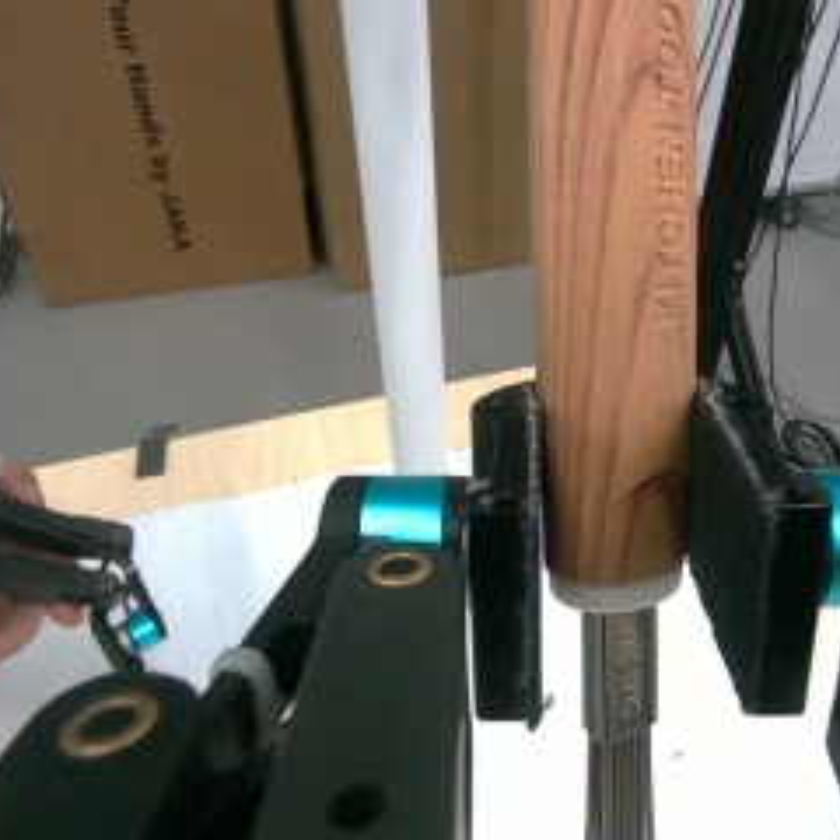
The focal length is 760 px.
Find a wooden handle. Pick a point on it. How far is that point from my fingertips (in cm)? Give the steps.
Where the fingertips would meet: at (594, 463), depth ~ 11.2 cm
Wooden handle: at (610, 47), depth ~ 9.0 cm
Ahead = object depth - fingertip depth = 9.0 - 11.2 = -2.2 cm
Right of the fingertips ~ 0.0 cm
Down from the fingertips ~ -5.1 cm
Straight-line distance = sqrt(ahead**2 + right**2 + down**2) = sqrt((-2.2)**2 + 0.0**2 + (-5.1)**2) = 5.6 cm
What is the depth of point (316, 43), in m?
1.55
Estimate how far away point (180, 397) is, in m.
1.62
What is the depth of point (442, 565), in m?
0.07
